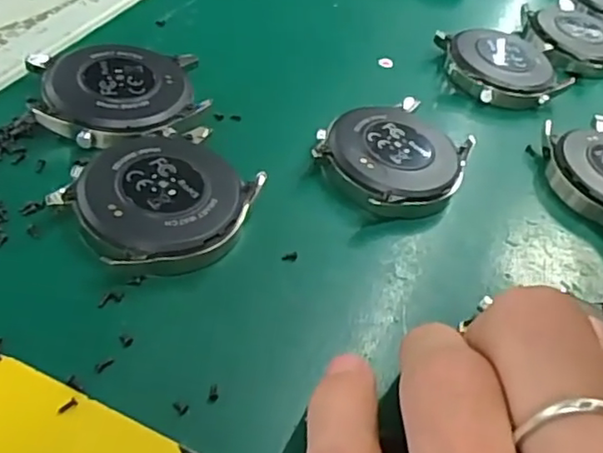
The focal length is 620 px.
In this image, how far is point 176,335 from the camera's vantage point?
151mm

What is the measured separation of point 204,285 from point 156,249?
0.016 metres

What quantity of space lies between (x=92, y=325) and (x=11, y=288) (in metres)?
0.022

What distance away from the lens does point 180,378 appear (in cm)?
14.4

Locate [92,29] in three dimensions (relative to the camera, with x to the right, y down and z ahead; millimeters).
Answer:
(-78, -73, 231)

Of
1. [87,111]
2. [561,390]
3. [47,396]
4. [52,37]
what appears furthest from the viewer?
[52,37]

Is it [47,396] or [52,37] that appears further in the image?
[52,37]

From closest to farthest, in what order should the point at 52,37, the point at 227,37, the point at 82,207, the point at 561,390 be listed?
the point at 561,390, the point at 82,207, the point at 52,37, the point at 227,37

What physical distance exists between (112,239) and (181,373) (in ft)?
0.125

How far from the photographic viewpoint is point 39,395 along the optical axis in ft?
0.438

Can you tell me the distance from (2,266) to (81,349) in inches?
1.23

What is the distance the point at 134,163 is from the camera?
0.172 metres

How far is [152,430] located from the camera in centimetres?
13.4

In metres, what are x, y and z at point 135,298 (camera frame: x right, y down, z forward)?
(-0.042, 0.018, 0.156)

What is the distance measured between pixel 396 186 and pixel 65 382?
10.7 cm

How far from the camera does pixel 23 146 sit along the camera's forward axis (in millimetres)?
183

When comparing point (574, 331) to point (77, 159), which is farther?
point (77, 159)

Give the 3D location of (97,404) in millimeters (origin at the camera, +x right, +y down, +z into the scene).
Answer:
(-44, 39, 136)

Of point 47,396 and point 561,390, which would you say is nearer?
point 561,390

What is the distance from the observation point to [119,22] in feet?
0.782

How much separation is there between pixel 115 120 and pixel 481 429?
0.453 ft

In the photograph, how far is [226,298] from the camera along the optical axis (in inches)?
6.37

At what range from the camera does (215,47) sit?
0.240 m
